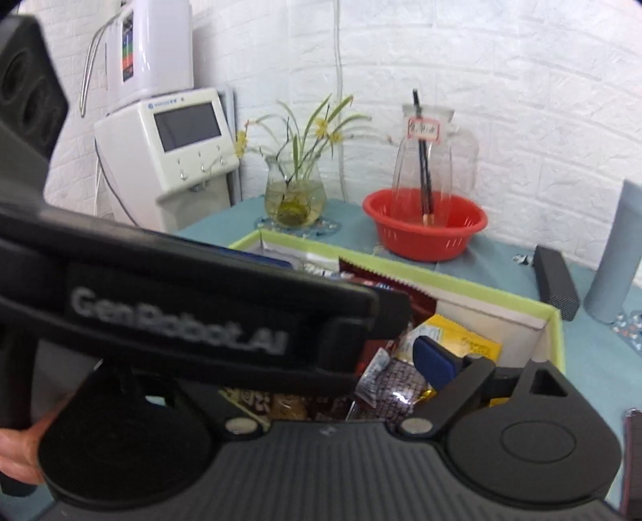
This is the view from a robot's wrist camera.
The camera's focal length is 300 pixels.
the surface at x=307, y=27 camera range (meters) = 0.46
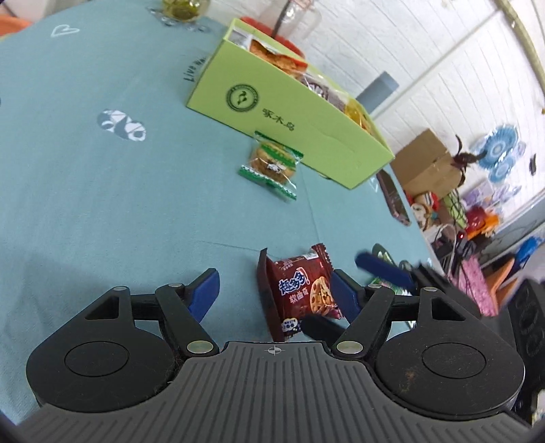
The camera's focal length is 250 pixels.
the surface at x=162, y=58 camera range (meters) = 0.28
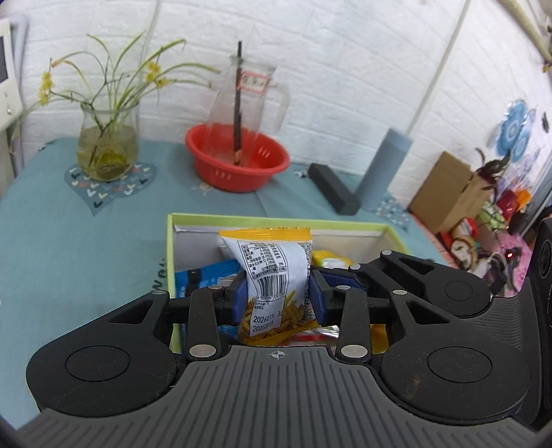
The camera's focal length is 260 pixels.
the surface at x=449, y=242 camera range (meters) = 0.75
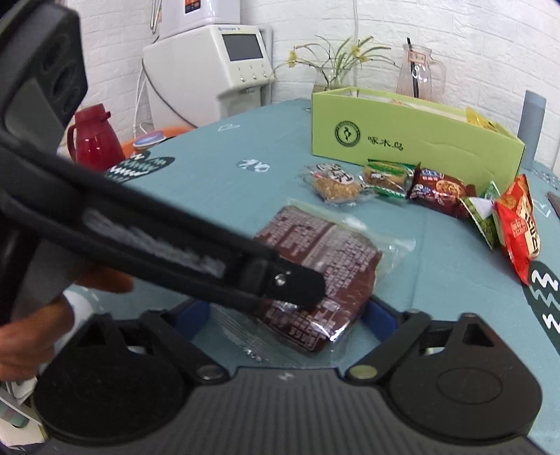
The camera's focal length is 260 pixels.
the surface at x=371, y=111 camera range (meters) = 0.28
